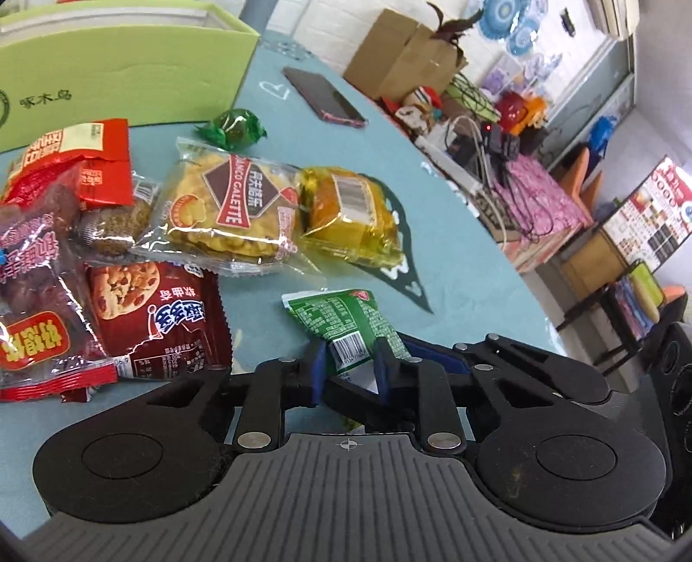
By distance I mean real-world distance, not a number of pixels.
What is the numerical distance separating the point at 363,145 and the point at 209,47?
8.67 inches

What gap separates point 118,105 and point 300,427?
260 mm

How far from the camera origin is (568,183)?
2151 mm

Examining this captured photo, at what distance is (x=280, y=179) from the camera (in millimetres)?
207

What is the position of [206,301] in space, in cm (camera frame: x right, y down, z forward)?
(-6.7, 1.4, 13.6)

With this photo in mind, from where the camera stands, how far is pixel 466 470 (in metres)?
0.050

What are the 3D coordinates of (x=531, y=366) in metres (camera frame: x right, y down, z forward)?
(0.098, 0.053, 0.153)

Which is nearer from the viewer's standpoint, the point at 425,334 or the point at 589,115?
the point at 425,334

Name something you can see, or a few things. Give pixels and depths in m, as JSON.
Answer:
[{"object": "worktop", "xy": [454, 260], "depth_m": 0.310}]

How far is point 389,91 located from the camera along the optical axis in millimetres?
766

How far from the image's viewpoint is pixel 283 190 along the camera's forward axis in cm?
19.8

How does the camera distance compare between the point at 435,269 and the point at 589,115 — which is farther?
the point at 589,115

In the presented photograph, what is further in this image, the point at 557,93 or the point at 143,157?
the point at 557,93

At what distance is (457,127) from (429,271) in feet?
1.923

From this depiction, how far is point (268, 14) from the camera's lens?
434mm

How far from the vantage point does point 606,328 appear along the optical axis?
1993 millimetres

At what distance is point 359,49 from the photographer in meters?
0.752

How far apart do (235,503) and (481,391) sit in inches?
2.77
